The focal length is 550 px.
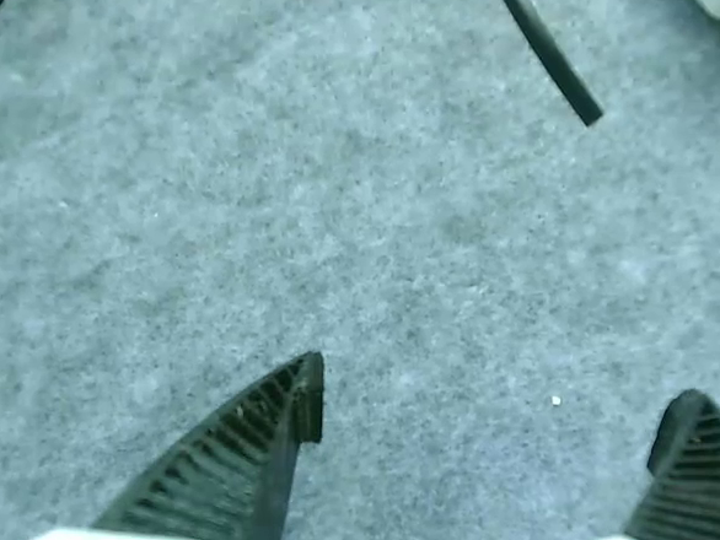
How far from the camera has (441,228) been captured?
0.479ft

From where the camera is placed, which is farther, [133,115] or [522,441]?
[133,115]

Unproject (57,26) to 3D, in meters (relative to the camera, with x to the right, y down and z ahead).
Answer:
(-0.093, -0.075, 0.173)

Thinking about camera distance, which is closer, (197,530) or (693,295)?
(197,530)

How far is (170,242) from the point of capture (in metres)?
0.152

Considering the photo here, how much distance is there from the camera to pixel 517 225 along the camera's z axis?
14.4 centimetres

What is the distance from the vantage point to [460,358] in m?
0.138

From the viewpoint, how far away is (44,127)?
0.164 meters

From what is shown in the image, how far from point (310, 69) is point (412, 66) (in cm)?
2.9

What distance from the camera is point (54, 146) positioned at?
162mm

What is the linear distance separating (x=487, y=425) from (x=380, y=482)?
0.096ft

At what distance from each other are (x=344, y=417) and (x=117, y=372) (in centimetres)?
6.0

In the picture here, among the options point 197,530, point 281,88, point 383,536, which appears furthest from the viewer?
point 281,88

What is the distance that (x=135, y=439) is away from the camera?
140 millimetres

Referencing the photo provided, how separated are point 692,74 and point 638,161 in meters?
0.031

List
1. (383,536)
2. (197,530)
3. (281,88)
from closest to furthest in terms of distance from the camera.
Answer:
(197,530)
(383,536)
(281,88)

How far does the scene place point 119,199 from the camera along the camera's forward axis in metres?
0.156

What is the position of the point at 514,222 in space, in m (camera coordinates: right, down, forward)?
(0.040, -0.012, 0.145)

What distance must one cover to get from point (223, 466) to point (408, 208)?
8.3cm

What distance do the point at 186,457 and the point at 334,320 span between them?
0.187 ft

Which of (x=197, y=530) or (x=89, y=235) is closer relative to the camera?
(x=197, y=530)

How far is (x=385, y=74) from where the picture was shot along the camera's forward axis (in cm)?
15.9

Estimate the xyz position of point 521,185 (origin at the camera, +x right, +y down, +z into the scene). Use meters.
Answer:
(0.043, -0.022, 0.147)
